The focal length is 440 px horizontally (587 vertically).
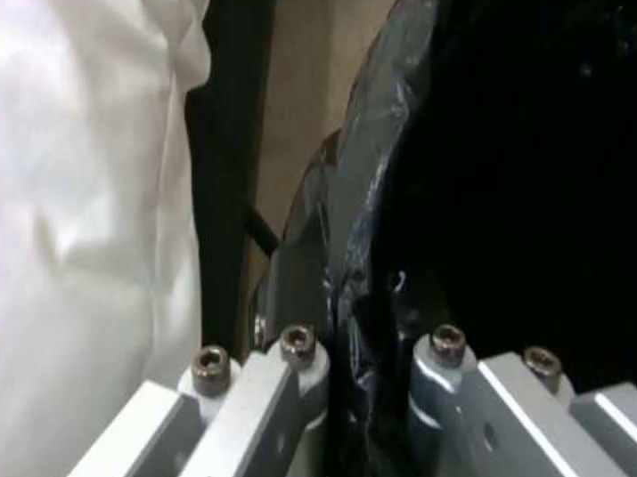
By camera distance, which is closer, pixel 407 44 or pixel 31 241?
pixel 407 44

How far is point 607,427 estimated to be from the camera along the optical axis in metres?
0.08

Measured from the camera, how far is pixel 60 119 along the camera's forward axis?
0.20 meters

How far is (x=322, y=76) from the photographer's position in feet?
2.75

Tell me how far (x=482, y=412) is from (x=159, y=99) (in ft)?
0.83

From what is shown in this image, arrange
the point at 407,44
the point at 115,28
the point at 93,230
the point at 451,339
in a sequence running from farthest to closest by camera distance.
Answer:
the point at 115,28, the point at 93,230, the point at 407,44, the point at 451,339

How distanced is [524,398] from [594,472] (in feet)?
0.05

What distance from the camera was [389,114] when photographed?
0.11 m

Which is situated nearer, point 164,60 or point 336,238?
point 336,238

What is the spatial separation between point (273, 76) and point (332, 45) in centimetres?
13.4

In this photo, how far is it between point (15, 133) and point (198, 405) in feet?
0.51

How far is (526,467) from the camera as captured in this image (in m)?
0.07

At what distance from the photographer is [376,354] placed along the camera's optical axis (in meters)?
0.10

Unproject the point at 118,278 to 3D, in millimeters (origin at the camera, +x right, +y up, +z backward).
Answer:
(-99, -15, -211)

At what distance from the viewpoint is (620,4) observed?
6.24 inches

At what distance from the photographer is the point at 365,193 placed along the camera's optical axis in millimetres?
105

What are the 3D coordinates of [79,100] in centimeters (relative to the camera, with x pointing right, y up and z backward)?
(-11.9, 5.2, -21.3)
